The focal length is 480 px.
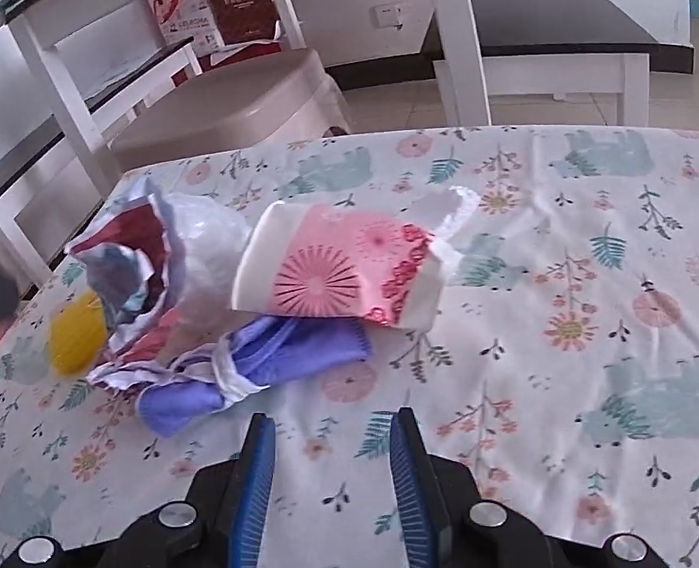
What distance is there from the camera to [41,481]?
7.48 inches

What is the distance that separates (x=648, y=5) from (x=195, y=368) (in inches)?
72.22

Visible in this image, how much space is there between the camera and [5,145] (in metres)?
1.034

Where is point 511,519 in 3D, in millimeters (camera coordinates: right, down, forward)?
(30, 42, 75)

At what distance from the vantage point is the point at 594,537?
122 mm

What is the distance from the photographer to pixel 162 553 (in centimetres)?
6.4

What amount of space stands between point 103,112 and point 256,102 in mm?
734

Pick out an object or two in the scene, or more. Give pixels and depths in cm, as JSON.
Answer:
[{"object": "floral cloth", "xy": [641, 412], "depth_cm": 14.8}, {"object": "purple wrapper", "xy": [242, 369], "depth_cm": 18.5}]

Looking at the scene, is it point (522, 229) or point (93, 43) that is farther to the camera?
point (93, 43)

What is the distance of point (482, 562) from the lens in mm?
69

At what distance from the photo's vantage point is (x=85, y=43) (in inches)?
50.29

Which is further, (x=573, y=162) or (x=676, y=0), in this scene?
(x=676, y=0)

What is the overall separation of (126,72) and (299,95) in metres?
0.950

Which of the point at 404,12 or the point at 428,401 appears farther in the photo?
the point at 404,12

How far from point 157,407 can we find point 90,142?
675 millimetres

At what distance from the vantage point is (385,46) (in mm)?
1631

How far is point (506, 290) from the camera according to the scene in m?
0.208

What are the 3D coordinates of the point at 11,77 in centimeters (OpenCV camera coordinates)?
(-96.0, -60.9, 102.3)
